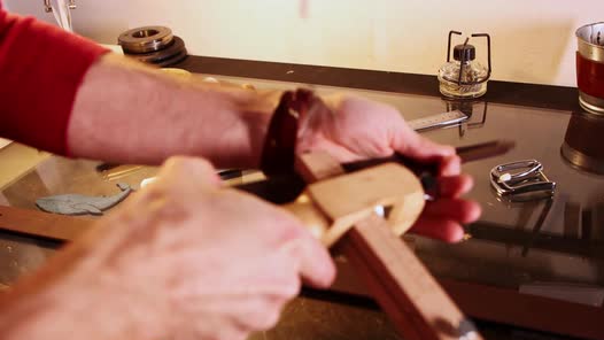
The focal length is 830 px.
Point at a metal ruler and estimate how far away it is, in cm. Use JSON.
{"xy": [438, 121], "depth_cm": 94.2}
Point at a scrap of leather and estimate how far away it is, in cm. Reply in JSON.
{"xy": [83, 202], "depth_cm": 86.2}
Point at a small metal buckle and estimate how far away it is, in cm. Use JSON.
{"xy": [521, 180], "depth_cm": 83.8}
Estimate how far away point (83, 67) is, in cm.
68.3
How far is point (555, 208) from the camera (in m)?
0.811
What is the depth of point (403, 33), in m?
1.021
